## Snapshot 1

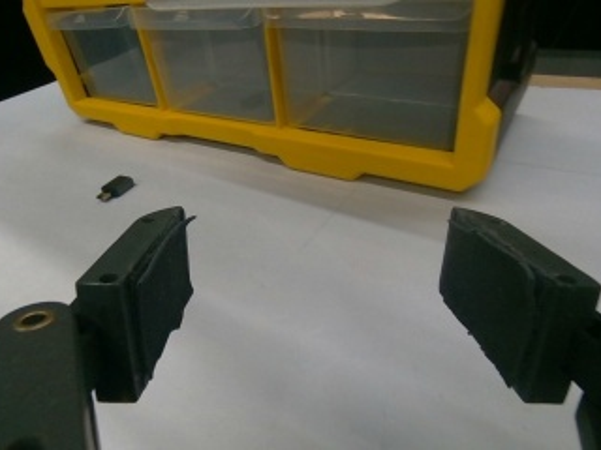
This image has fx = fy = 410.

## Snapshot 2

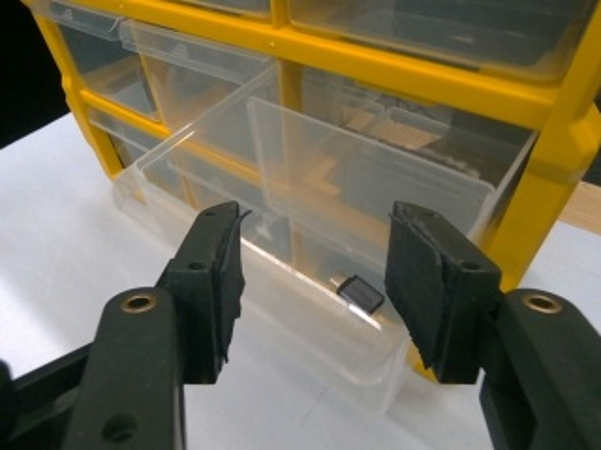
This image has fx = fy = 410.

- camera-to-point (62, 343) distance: 12.6 inches
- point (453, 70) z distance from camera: 6.1 inches
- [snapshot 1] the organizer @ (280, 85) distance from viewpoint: 10.6 inches
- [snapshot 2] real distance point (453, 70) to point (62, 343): 13.3 inches
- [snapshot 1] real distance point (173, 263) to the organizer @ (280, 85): 8.1 inches
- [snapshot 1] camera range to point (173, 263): 3.6 inches
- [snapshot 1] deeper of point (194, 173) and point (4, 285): point (194, 173)
